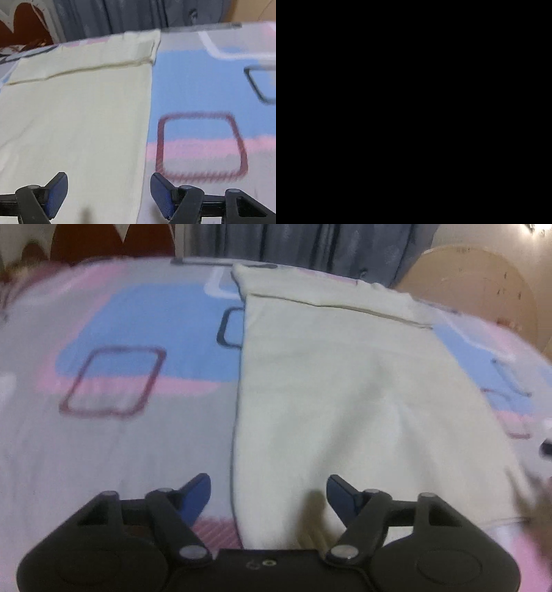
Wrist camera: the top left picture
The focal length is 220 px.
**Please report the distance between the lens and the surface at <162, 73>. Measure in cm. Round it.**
39 cm or so.

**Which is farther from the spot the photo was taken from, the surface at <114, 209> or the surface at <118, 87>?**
The surface at <118, 87> lies farther out.

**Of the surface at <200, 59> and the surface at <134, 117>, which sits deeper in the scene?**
The surface at <200, 59> is the farther one.

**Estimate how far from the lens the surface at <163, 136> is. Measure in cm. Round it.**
The surface at <163, 136> sits about 27 cm away.

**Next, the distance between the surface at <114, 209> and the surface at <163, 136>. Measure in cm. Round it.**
Approximately 11 cm.

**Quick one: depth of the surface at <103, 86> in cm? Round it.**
39 cm from the camera.

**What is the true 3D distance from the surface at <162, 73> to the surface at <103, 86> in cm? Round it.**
That's roughly 11 cm.

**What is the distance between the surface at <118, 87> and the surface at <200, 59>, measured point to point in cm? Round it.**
It comes to 18 cm.

